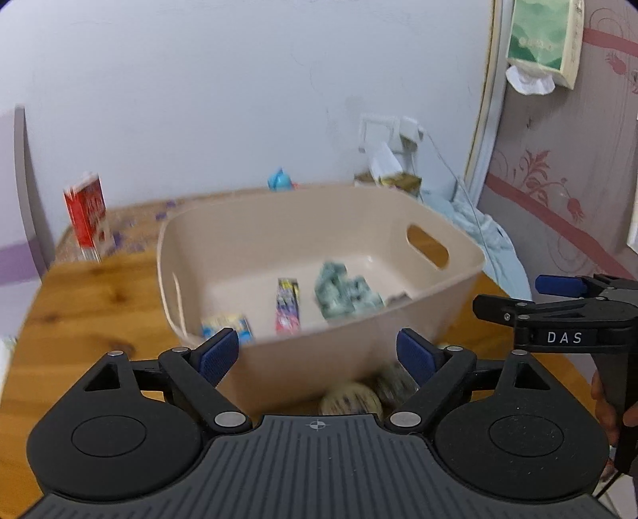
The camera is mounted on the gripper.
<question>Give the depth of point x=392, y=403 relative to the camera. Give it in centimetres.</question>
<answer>Approximately 23.0 centimetres.</answer>
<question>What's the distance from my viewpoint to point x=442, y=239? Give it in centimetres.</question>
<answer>32.8 centimetres or so.</answer>
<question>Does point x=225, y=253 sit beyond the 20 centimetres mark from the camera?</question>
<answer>Yes.</answer>
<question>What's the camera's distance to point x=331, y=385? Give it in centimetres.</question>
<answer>It's about 23.8 centimetres away.</answer>
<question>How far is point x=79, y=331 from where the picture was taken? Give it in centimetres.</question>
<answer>Its depth is about 27.3 centimetres.</answer>
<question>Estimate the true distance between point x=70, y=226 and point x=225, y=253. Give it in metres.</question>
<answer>Best guess: 0.440 metres.</answer>
